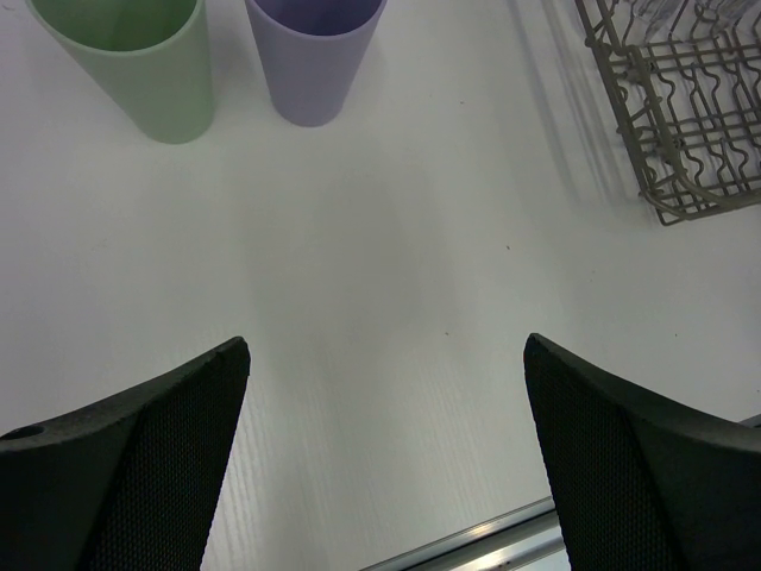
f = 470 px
How far do the fingertips need to slide left or right to match up with the mint green cup near x=120, y=58, in cm? -> About 13.6 cm left, I think.
